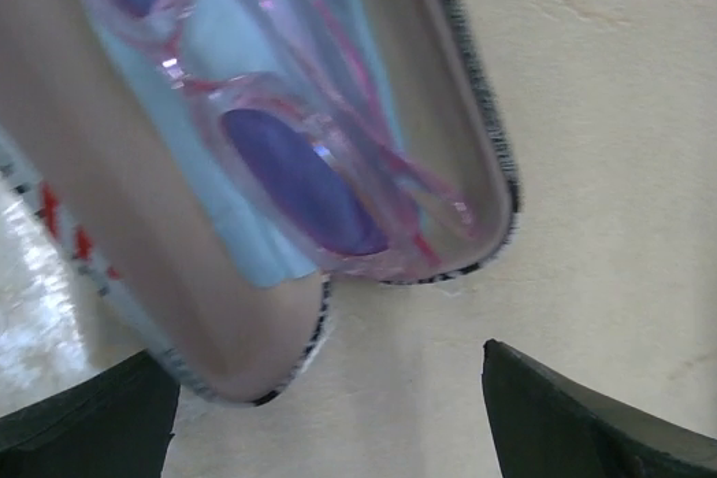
Prompt: Should the TCP slide left or right to align with the light blue cloth at (x=225, y=44)?
Response: The light blue cloth at (x=225, y=44)? left.

Prompt: Forward gap along the gripper's axis between gripper tips and the light blue cloth at (x=225, y=44), in metres?
Response: Around 0.043 meters forward.

